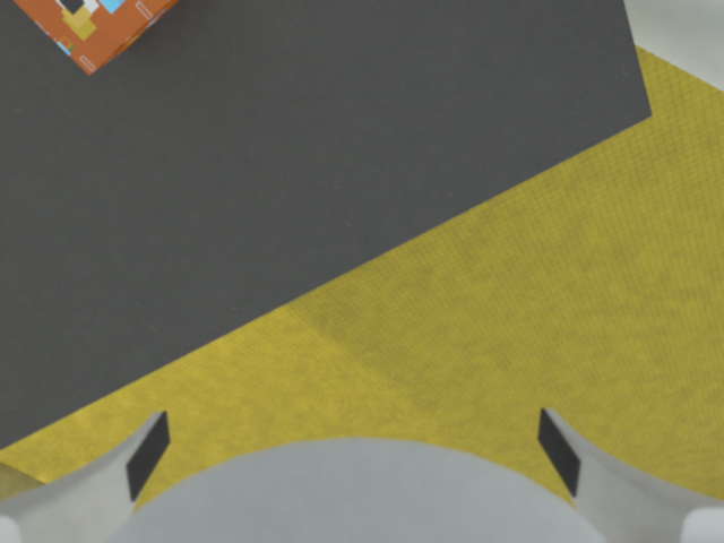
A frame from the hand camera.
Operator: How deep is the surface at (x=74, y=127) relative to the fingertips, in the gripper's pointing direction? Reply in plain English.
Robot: It's 33.2 cm.
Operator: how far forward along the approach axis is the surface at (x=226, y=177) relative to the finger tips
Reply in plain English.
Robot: Approximately 35.2 cm.
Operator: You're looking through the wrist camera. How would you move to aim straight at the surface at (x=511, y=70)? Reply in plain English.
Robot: That's 12.9 cm right and 12.1 cm up.
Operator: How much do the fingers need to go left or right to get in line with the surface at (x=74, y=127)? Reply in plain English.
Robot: 24.1 cm left to line up with the surface at (x=74, y=127).
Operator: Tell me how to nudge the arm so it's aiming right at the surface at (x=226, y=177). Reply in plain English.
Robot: Go 11.8 cm left and 3.3 cm up.
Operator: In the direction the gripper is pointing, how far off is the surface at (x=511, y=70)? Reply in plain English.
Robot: Still 31.8 cm.
